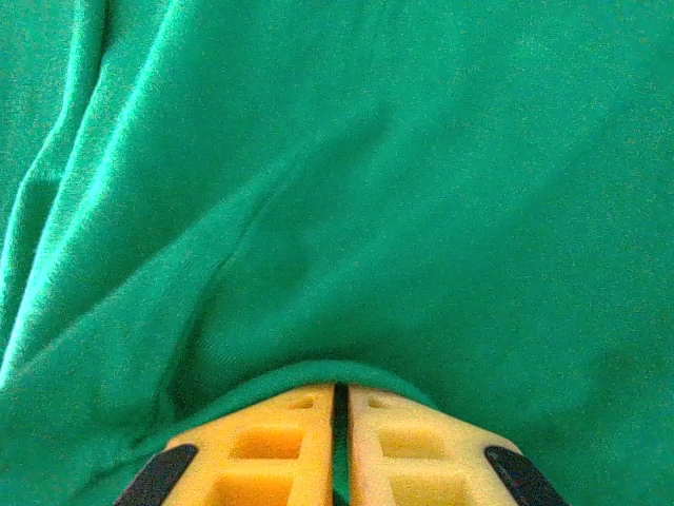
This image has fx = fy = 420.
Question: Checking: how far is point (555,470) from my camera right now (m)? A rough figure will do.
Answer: ~0.10 m

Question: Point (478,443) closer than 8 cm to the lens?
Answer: yes

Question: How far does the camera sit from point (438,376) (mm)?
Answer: ~100 mm

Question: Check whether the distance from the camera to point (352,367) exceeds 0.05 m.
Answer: yes

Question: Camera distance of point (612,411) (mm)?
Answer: ~93 mm

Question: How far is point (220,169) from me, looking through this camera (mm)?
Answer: ~105 mm

